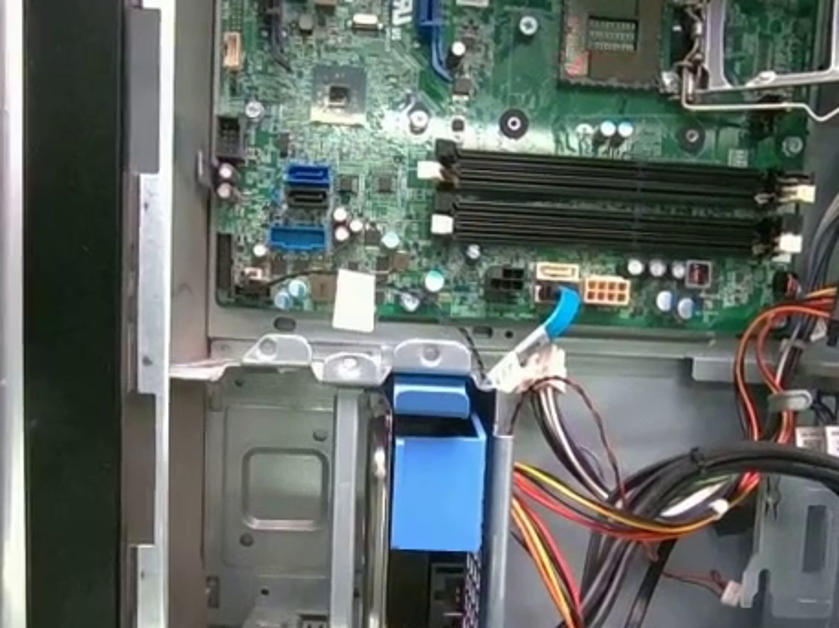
Question: is the blue drive bracket at pixel (442, 440) over 10 mm wide
Answer: yes

Question: How big is the blue drive bracket at pixel (442, 440) along its longest side (millimeters)?
Answer: about 41 mm

Question: Work out how far the blue drive bracket at pixel (442, 440) is from the camera's viewpoint. (in millimeters)
Answer: about 165 mm

